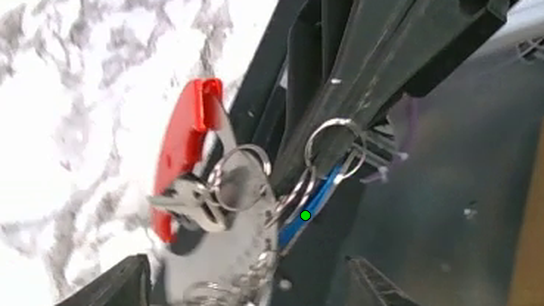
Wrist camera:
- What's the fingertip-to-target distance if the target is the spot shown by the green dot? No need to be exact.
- 4cm
